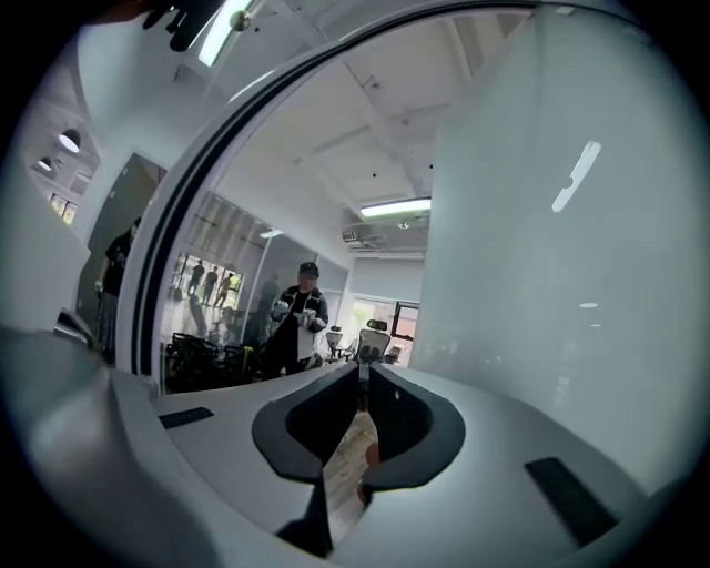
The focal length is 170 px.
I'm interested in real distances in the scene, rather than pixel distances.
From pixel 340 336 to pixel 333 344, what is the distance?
0.255 m

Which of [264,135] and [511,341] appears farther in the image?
[264,135]

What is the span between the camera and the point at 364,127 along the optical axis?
178.2cm

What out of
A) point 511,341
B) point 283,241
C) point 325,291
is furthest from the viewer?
point 325,291

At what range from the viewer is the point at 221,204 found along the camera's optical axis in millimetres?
1980

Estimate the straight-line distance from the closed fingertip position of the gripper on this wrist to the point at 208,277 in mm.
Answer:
2870

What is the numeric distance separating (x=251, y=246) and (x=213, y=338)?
1.558 m

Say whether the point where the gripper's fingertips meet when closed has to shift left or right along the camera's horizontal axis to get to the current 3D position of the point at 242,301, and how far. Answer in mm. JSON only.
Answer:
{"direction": "left", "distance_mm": 1895}

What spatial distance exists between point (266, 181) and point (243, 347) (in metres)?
2.661

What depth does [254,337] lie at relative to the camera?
2466mm

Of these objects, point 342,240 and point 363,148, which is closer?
point 363,148

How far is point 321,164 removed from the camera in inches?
101.40

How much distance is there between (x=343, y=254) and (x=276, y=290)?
6.338ft

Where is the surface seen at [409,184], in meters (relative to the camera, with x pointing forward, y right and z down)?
(2.411, 0.790, -1.543)

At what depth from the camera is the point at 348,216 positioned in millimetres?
4057

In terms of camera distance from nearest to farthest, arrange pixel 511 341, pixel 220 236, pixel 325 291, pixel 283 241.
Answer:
pixel 511 341 → pixel 220 236 → pixel 283 241 → pixel 325 291

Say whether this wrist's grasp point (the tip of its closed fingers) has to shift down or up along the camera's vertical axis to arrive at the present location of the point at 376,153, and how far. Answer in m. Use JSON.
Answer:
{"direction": "up", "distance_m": 1.996}

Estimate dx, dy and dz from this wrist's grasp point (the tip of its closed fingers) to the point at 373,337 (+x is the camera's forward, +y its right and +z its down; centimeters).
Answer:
(249.9, 21.2, 86.6)

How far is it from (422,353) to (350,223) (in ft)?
13.236

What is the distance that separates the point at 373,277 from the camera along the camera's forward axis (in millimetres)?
4336

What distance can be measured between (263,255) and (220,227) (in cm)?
82.9

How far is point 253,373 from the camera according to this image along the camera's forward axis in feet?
5.618

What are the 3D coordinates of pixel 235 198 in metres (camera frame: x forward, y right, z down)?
(2.083, -1.936, -1.286)

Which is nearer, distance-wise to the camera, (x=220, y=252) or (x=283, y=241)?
(x=220, y=252)

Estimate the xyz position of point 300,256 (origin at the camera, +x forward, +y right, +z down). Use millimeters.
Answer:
(3174, -1196, -475)

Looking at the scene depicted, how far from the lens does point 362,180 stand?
2828mm

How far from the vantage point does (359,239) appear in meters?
4.094
